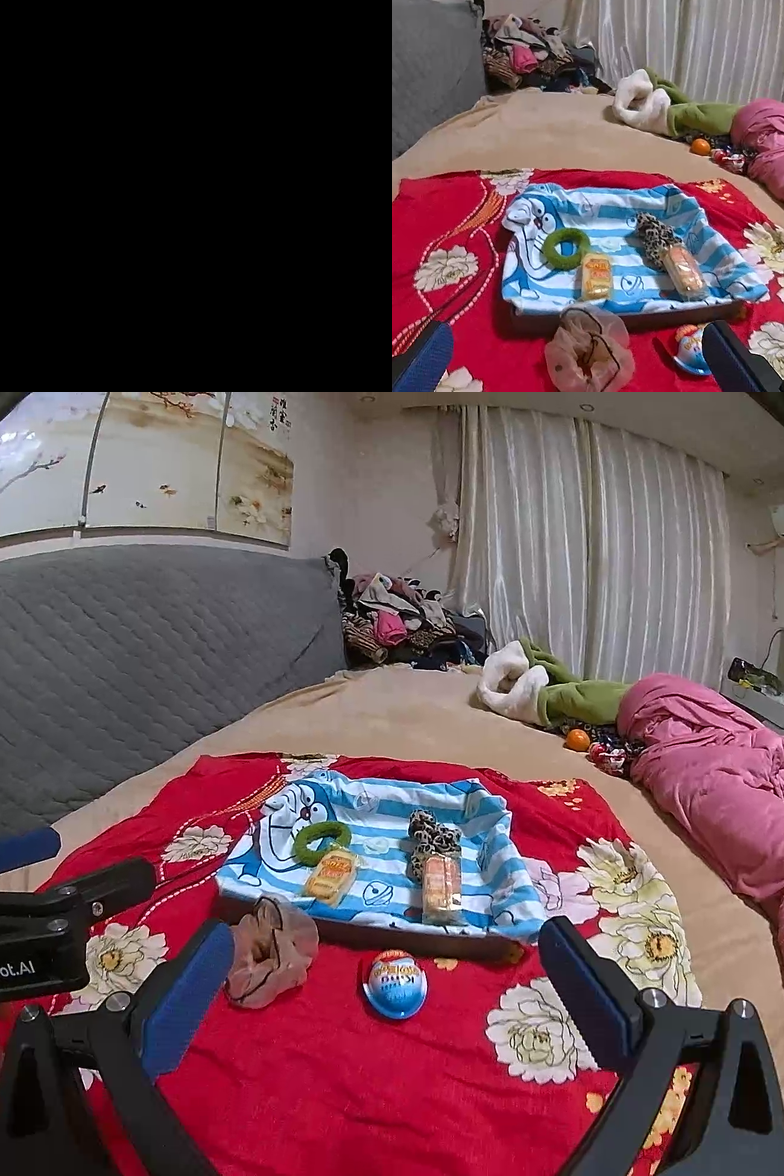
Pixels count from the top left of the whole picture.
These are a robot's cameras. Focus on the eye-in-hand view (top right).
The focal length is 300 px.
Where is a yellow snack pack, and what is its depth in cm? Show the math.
Position in the image: (597, 276)
Edge pixels: (579, 277), (612, 278)
Size in pixels = sqrt((612 - 579)^2 + (278 - 277)^2) = 33 px
Actual size: about 4.2 cm
Distance = focal length * actual size / size in pixels = 300 * 4.2 / 33 = 38.2 cm
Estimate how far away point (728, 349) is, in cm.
8.8
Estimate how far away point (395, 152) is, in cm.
78.0
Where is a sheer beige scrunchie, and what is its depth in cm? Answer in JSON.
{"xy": [589, 360], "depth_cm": 28.6}
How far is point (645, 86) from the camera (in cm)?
108.1
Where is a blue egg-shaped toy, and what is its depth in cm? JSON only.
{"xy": [690, 349], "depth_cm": 28.5}
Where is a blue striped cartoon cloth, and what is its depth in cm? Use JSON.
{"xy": [585, 205], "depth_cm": 50.2}
